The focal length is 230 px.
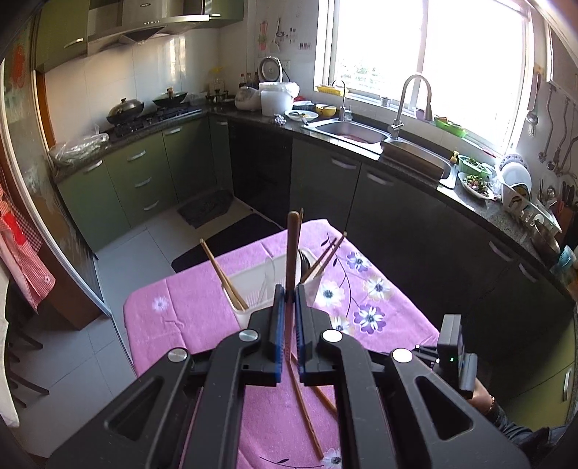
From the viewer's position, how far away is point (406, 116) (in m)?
1.10

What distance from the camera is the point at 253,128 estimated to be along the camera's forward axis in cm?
126.8

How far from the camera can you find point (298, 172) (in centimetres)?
121.1

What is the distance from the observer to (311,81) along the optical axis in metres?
1.40

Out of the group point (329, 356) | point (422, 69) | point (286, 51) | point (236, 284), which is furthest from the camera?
point (286, 51)

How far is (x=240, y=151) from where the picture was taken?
1476 mm

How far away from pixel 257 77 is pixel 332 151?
122.5cm

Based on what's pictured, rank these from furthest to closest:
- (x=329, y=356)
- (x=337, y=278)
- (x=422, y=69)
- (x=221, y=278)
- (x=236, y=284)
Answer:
1. (x=422, y=69)
2. (x=337, y=278)
3. (x=236, y=284)
4. (x=221, y=278)
5. (x=329, y=356)

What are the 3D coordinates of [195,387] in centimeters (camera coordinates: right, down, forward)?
(-3.2, 5.3, 6.0)

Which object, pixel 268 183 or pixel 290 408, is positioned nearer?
pixel 290 408

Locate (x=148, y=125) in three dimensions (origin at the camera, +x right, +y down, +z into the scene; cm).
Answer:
(-102.1, -80.0, 127.5)

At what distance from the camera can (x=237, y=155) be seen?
5.051 feet

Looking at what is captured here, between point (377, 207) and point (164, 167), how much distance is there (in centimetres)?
151.3

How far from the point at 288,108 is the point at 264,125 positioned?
22.9cm

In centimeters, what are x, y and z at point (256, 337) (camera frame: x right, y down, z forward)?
(-1.2, 3.9, 7.8)

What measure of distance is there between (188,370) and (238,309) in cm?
23.0

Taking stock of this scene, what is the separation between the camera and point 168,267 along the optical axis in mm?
1390

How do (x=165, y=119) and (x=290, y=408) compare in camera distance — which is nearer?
(x=290, y=408)

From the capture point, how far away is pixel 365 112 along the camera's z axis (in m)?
1.28

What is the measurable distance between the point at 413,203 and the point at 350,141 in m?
0.41

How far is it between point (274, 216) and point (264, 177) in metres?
0.30

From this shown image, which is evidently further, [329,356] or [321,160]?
[321,160]

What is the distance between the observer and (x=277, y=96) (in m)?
1.18
